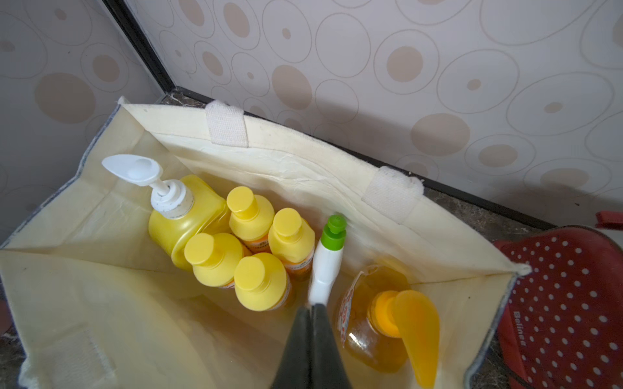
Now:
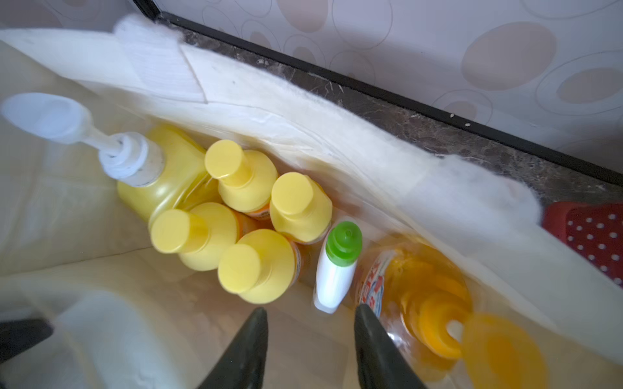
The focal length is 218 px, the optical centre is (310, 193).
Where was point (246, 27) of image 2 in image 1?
[247, 101]
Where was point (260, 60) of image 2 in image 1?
hidden
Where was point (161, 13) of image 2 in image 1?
[176, 87]
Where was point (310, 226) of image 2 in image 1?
[299, 249]
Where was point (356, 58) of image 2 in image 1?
[333, 129]
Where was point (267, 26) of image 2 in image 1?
[264, 102]
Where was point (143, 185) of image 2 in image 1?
[176, 218]
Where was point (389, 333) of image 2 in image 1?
[359, 331]
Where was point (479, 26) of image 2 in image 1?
[417, 114]
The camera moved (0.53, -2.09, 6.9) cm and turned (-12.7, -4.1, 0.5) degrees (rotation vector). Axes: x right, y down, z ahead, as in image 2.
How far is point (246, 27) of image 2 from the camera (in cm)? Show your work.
In image 1: (247, 101)
Lens distortion: small, but non-square pixels can throw off triangulation
Depth: about 48.4 cm
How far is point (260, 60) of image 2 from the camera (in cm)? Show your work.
In image 1: hidden, so can't triangulate
Depth: about 47.3 cm
